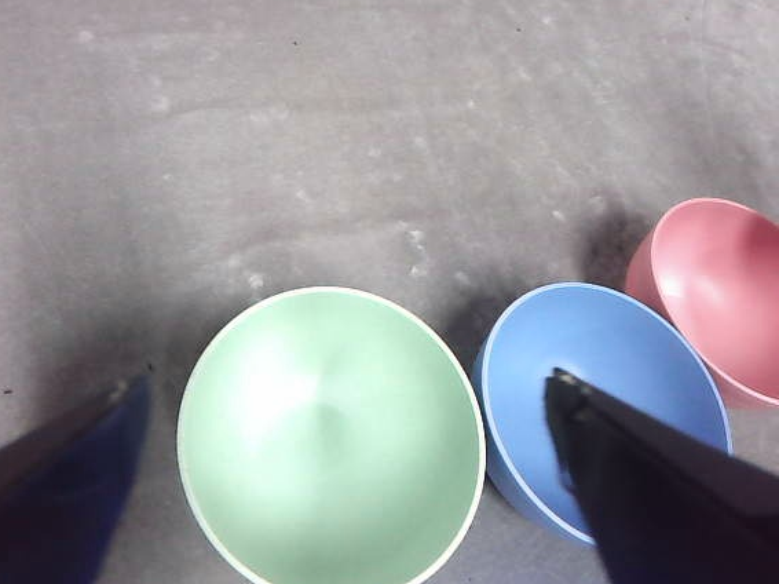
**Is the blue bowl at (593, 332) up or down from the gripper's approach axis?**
down

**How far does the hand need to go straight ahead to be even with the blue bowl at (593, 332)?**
about 253 millimetres

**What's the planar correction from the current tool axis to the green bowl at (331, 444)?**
11 millimetres left, 155 millimetres down

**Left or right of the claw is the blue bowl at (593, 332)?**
right

